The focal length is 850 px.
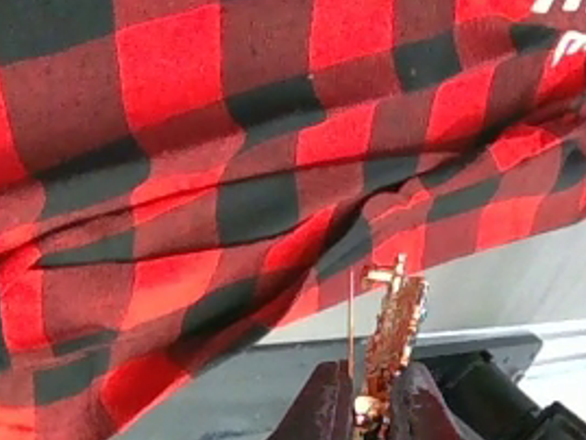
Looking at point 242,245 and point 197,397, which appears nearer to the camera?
point 242,245

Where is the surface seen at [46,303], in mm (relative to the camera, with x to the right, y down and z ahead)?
(-91, 32, 324)

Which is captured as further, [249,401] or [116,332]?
[249,401]

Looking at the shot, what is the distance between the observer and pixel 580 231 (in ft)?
1.986

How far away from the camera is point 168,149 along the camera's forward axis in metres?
0.310

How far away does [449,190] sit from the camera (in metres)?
0.431

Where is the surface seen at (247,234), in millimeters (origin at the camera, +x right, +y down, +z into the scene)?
(-19, 6, 370)

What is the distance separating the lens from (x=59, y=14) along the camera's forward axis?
269mm

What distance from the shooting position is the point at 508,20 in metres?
0.395

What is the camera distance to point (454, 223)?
1.505ft

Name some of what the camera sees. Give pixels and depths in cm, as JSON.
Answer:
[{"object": "brooch", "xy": [391, 332], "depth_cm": 13.5}]

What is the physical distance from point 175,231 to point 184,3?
97 mm

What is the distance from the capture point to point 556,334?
698 mm

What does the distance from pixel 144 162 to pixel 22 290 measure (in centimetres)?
6.6

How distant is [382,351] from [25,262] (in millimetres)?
208

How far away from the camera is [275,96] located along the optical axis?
0.339 meters

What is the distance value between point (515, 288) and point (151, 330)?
1.035 feet

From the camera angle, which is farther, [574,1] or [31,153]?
[574,1]
